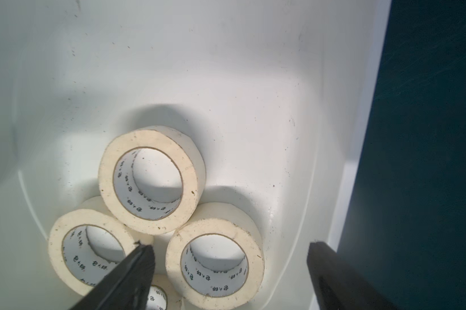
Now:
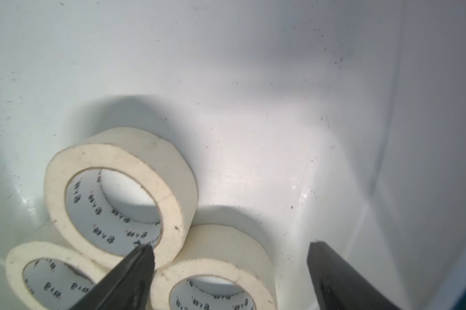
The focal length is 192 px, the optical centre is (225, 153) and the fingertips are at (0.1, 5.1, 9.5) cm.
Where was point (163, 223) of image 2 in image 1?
[183, 189]
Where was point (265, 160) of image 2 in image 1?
[254, 150]
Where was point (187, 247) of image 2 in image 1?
[197, 213]
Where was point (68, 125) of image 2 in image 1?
[115, 124]
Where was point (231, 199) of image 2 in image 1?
[230, 181]
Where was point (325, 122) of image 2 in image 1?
[291, 122]
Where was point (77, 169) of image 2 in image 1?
[128, 148]
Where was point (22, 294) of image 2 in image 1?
[57, 261]
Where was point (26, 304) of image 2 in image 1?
[57, 272]
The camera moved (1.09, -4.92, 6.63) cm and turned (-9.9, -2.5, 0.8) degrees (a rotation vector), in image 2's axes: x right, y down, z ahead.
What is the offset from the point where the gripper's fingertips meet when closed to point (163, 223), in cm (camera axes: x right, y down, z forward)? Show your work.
Same point in image 1: (183, 189)
Lens distortion: small
Without the rotation = (183, 189) rotated by (9.9, 2.5, -0.8) degrees = (193, 156)
Parallax in y = 156 - 223 = -67 px
Pixels from centre = 156 - 153 = 3 px
Depth = (focal length · move down - pixels from centre · move ahead) / parallax = (192 · (-4.92) - 3 · 6.63) / (-67) = (-944.64 - 19.89) / (-67) = -964.53 / (-67) = 14.4 cm
Right of the camera ≈ -4.7 cm
Down from the camera ≈ 4.9 cm
Offset = (right, down, depth) - fingertips = (-4.7, 4.9, 14.4) - (0.1, 5.1, 9.5) = (-4.8, -0.2, 4.9) cm
If I closed now, would that point be between the fingertips? no
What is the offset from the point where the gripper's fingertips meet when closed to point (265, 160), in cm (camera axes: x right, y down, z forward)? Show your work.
Same point in image 1: (254, 150)
Lens distortion: small
Without the rotation = (254, 150) rotated by (9.9, 2.5, -0.8) degrees = (263, 116)
Parallax in y = 116 - 160 = -44 px
Pixels from centre = 116 - 153 = -37 px
Depth = (focal length · move down - pixels from centre · move ahead) / parallax = (192 · (-4.92) - (-37) · 6.63) / (-44) = (-944.64 - (-245.31)) / (-44) = -699.33 / (-44) = 15.9 cm
Right of the camera = (x - centre x) · depth / focal length = (265 - 225) · 15.9 / 192 = 3.3 cm
Down from the camera = (y - centre y) · depth / focal length = (160 - 153) · 15.9 / 192 = 0.6 cm
Offset = (right, down, depth) - fingertips = (3.3, 0.6, 15.9) - (0.1, 5.1, 9.5) = (3.2, -4.5, 6.4) cm
If I closed now, would that point be between the fingertips? no
